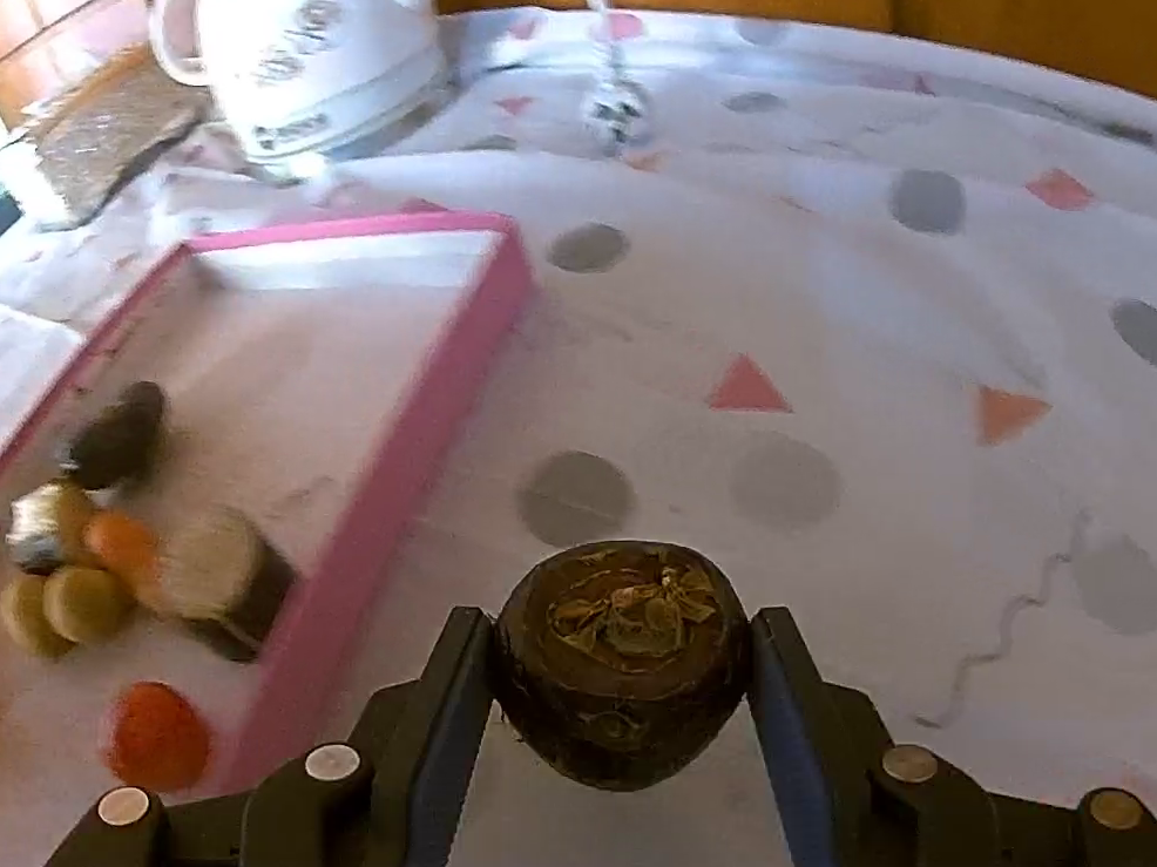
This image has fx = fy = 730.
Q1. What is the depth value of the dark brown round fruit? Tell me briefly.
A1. 0.106 metres or so.

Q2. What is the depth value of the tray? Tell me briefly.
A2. 0.190 metres or so.

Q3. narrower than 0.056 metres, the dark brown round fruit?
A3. Yes

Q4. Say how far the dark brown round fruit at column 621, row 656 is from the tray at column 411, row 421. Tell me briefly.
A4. Estimated: 0.107 metres.

